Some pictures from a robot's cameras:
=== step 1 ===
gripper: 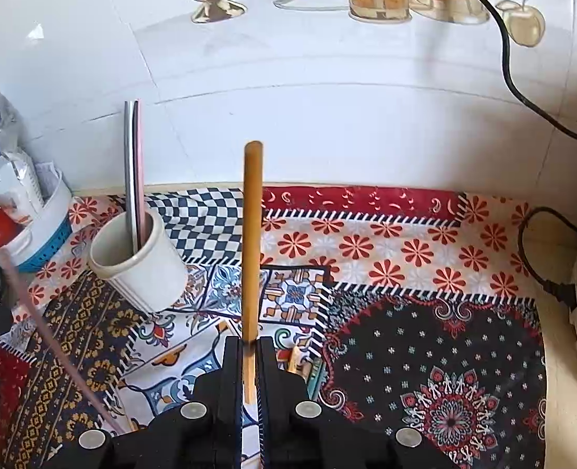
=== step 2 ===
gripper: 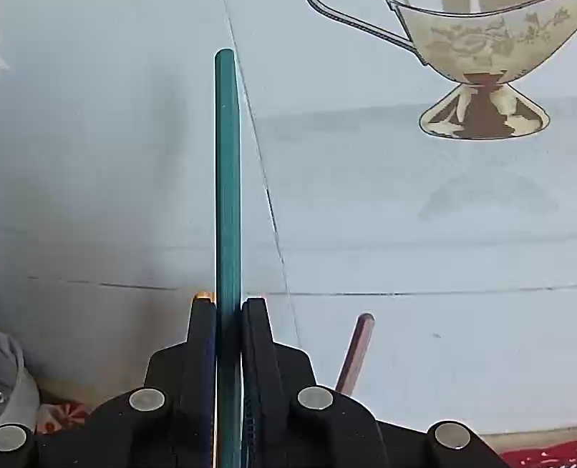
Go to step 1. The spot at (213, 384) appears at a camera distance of 3.5 inches.
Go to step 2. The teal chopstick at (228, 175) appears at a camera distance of 5.1 inches.
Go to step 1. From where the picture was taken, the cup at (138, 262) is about 11.1 inches away.
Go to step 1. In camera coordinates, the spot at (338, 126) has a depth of 12.8 inches.
